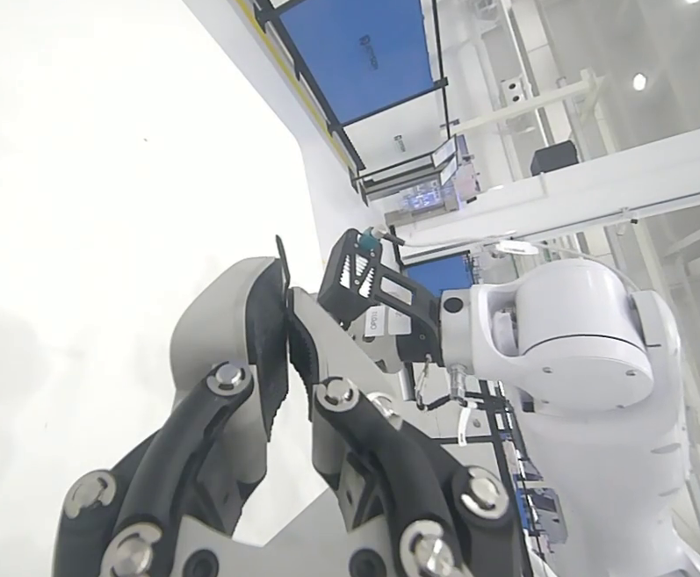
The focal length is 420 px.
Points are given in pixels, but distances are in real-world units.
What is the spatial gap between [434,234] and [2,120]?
4.745 metres

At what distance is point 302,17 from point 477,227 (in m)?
2.926

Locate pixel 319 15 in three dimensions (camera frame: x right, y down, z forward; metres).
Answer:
(-0.208, -1.768, 2.543)

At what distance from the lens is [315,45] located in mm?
2734

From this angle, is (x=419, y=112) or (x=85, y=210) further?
(x=419, y=112)

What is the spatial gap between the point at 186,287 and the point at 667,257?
5.942m

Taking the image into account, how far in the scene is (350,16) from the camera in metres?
2.587

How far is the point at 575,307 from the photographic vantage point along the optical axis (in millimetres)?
298

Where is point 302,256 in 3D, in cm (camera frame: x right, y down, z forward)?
(-7.8, -5.2, 62.8)

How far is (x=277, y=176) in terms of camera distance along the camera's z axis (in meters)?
0.591

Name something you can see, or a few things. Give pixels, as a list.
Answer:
- thin black zip tie (282, 253)

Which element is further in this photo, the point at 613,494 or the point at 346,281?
the point at 613,494

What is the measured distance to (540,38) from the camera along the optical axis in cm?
550.2

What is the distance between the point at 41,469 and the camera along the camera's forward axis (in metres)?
0.182

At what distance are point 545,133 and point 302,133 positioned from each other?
4.056 m

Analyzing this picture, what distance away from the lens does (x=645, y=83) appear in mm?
4711

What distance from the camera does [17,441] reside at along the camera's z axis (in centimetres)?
17.4
